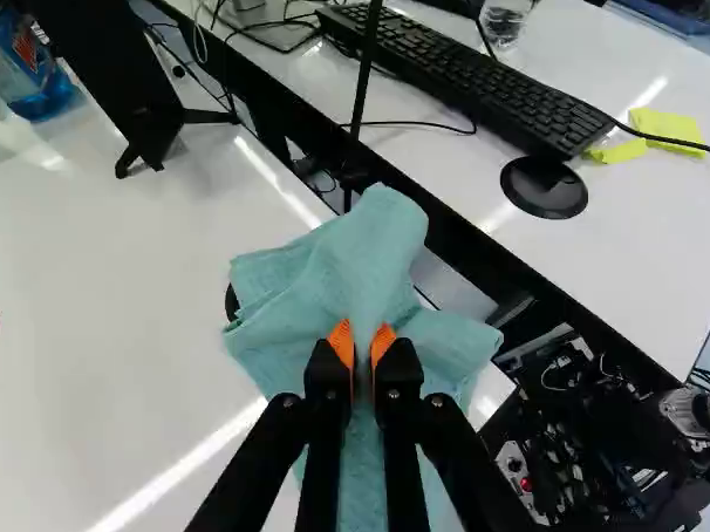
The camera sees the spot at pixel 250,452 at a depth of 9.9 cm.
The estimated depth of the green towel seen at 379,254 from the camera is 17.5 cm.
The camera sees the mouse seen at 544,188 at a depth of 29.4 cm.
Between the black keyboard seen at 466,77 and the white table seen at 104,284, the one lying at greater depth is the black keyboard.
